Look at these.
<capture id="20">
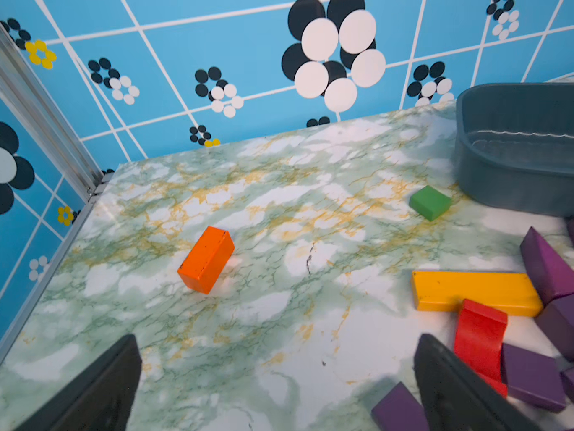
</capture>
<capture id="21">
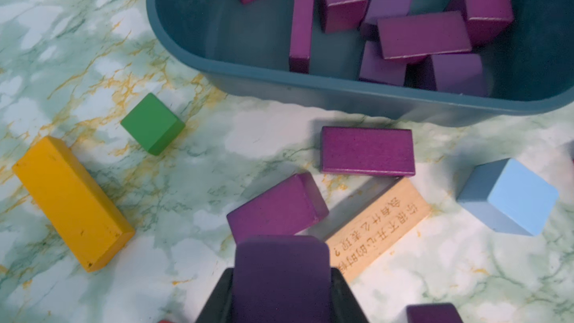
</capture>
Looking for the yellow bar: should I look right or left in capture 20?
Right.

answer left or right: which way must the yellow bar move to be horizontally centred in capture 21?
Right.

